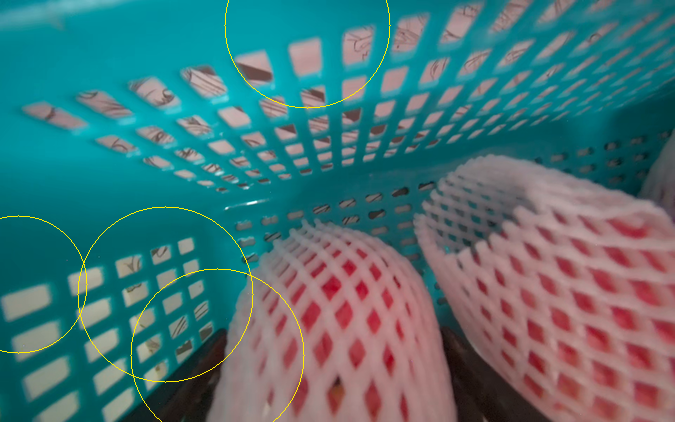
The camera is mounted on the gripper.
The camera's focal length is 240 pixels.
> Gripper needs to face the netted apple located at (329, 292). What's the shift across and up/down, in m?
left: 0.001, up: 0.032
